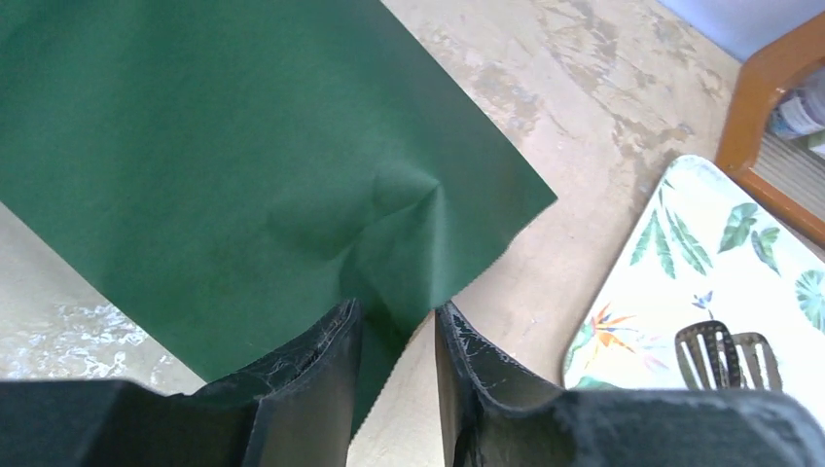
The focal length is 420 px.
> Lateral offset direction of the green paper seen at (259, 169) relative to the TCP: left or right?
Left, that's it.
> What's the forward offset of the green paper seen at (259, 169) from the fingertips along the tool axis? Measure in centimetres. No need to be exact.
8 centimetres ahead.
